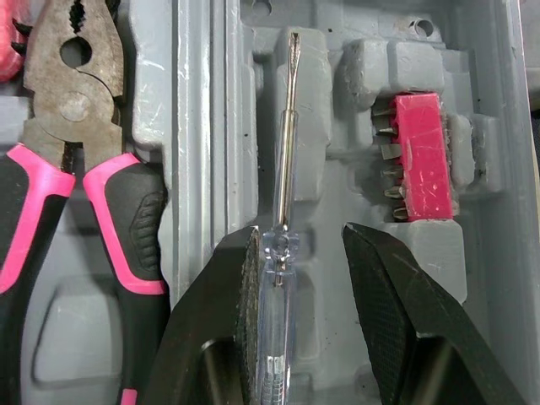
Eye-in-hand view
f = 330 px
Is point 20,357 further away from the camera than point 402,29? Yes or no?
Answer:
no
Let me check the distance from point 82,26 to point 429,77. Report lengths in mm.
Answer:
117 millimetres
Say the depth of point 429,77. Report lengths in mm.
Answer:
120 millimetres
